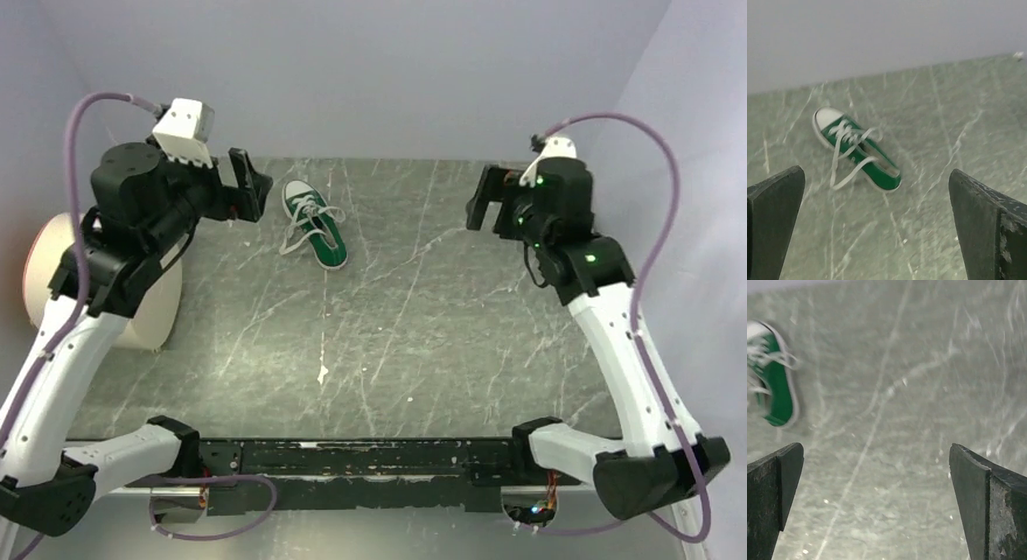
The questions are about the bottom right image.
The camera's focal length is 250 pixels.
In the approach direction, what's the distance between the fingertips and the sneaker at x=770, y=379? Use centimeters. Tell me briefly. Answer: 28.9 centimeters in the pointing direction.
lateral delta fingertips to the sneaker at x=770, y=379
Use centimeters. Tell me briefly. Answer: Close to 21.7 centimeters to the left.
